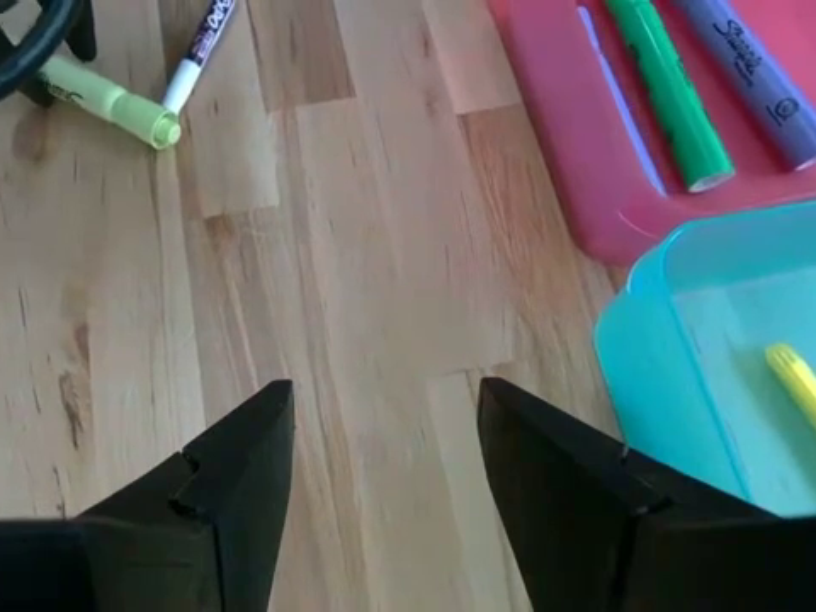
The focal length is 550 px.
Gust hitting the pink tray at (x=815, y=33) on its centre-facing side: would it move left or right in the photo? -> right
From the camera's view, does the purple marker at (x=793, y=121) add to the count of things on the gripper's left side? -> no
